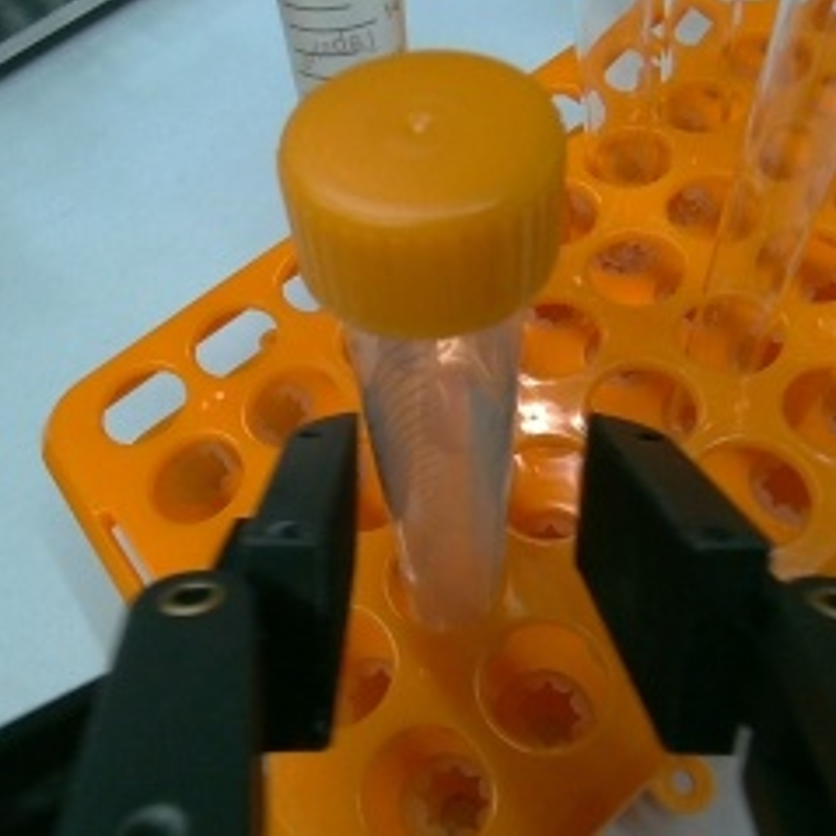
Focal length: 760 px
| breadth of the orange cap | 1.7 centimetres |
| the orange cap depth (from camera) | 4.6 centimetres |
